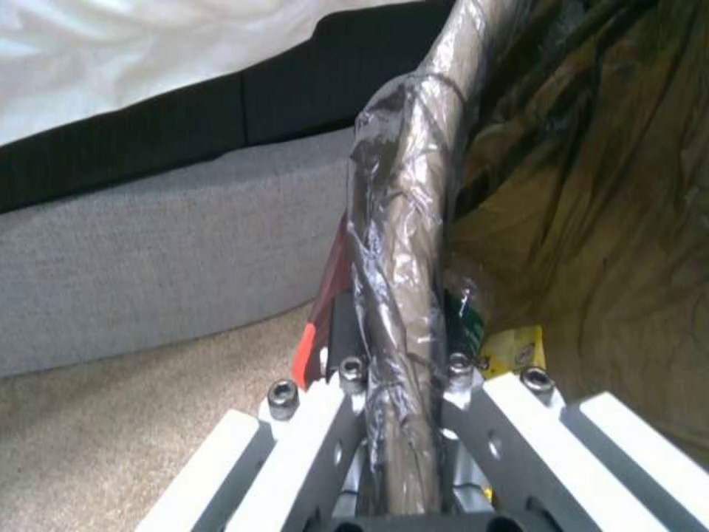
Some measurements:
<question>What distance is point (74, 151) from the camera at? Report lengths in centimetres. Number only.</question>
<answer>29.2</answer>
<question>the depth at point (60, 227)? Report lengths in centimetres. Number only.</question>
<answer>32.2</answer>
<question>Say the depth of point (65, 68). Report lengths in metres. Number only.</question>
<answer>0.216</answer>
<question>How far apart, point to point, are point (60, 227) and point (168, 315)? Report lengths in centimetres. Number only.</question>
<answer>13.3</answer>
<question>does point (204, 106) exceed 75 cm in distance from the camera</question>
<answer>No</answer>
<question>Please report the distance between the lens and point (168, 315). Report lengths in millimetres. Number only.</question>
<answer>427</answer>
